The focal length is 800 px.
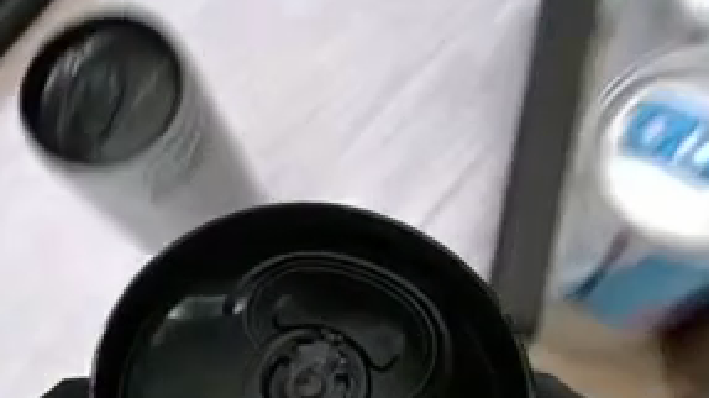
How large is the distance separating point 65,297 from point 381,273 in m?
0.312

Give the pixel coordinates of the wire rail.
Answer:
(544, 92)

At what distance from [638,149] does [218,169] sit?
0.133m

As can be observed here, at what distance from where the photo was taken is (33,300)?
37.9 centimetres

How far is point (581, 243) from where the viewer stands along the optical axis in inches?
8.14

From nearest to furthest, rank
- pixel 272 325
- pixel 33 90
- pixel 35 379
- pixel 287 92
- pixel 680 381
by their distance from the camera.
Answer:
pixel 272 325
pixel 33 90
pixel 680 381
pixel 35 379
pixel 287 92

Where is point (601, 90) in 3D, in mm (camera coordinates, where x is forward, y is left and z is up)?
(200, -56, 25)

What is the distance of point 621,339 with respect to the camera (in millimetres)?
276

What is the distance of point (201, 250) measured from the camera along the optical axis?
10.5 cm

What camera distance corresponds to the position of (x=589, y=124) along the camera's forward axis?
196 millimetres

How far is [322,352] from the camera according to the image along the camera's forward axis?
0.100 meters

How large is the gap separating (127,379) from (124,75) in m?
0.159

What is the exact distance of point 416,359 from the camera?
0.101 m

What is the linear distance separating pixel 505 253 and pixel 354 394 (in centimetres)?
9.5

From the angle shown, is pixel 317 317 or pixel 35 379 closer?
pixel 317 317

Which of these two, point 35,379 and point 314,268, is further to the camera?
point 35,379

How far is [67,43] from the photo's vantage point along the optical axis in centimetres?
24.4

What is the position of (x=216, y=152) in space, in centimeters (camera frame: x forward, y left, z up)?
(26.4, 4.6, 1.6)
